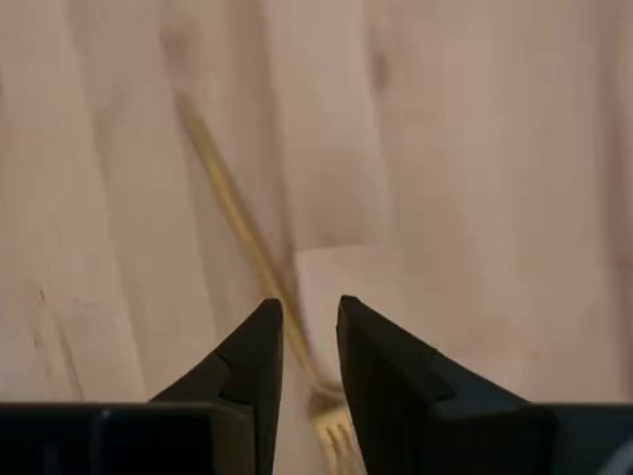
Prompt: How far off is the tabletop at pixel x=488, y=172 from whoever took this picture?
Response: About 18.6cm

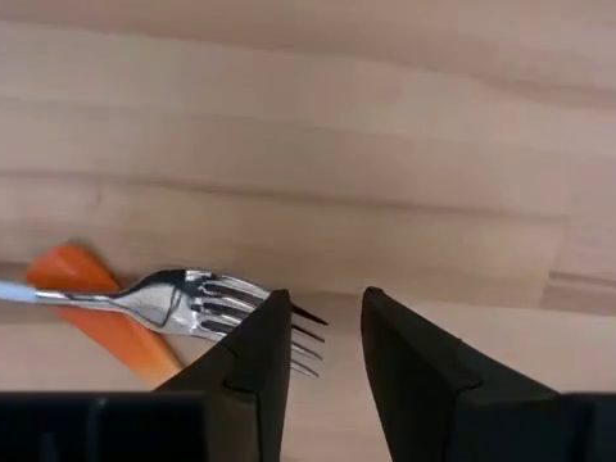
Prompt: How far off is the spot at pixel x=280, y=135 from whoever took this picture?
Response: About 10.8cm

